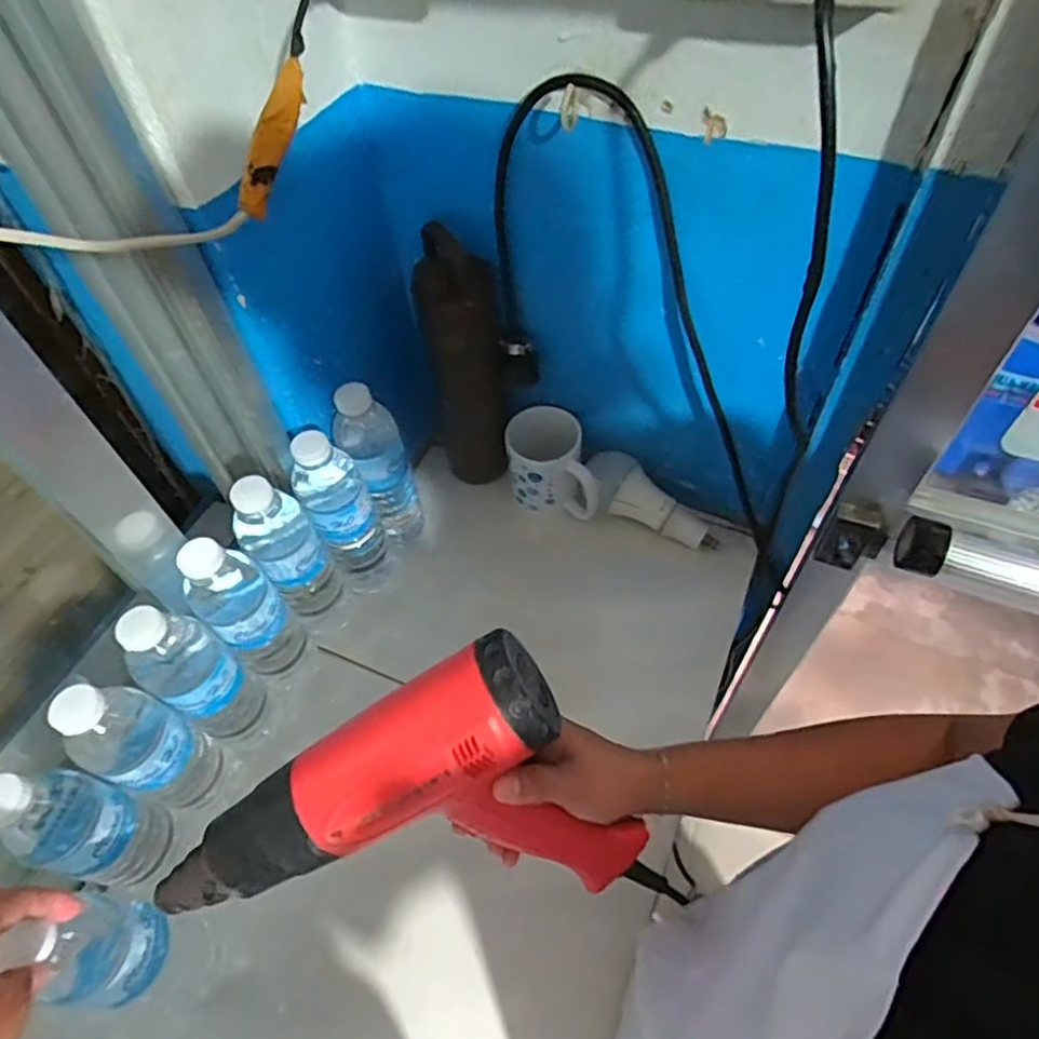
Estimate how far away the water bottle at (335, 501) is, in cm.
62.9
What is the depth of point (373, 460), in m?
0.63
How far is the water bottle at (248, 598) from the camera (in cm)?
56.8
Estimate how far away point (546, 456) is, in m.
0.67
